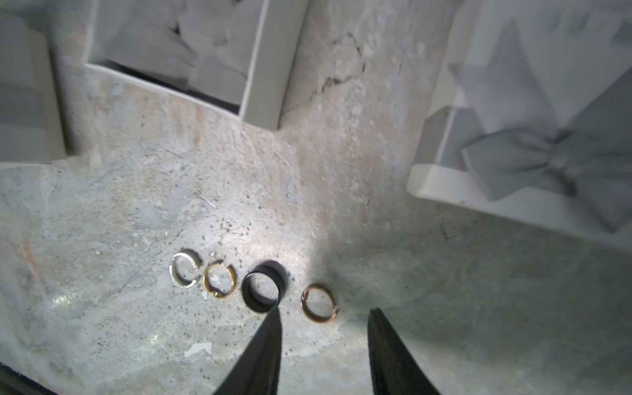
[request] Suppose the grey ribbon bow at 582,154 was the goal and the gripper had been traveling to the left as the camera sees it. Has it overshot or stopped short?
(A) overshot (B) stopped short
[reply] A
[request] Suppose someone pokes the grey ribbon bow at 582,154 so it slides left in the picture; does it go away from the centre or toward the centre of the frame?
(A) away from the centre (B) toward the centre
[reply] B
